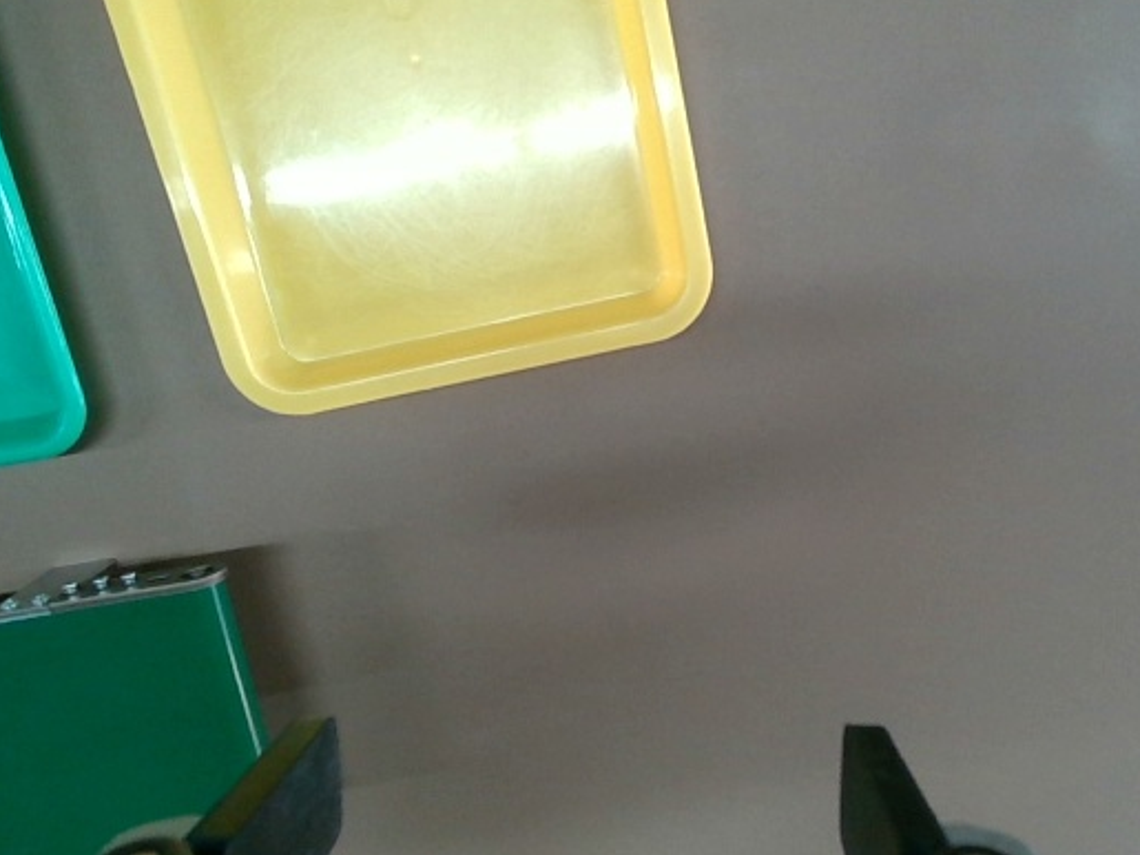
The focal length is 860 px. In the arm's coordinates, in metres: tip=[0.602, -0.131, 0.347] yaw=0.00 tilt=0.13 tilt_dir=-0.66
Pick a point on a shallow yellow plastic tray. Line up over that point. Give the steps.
Shallow yellow plastic tray: pixel (412, 107)
Where the gripper would land: (571, 421)
Error right in the picture ≈ -0.079 m
Error up in the picture ≈ 0.173 m
Picture right, in the arm's axes = (cos(yaw), sin(yaw)) = (cos(0.00), sin(0.00)) = (1.000, 0.000)
Picture up, in the arm's axes = (-sin(yaw), cos(yaw)) = (0.000, 1.000)
Move = error right × picture right + error up × picture up = -0.079 × (1.000, 0.000) + 0.173 × (0.000, 1.000) = (-0.079, 0.173) m
New position = tip + move = (0.602, -0.131) + (-0.079, 0.173) = (0.523, 0.042) m
Length of the move = √((-0.079)² + 0.173²) = 0.190 m
Already lined up (within 0.02 m)? 0.190 ≥ 0.02, so no
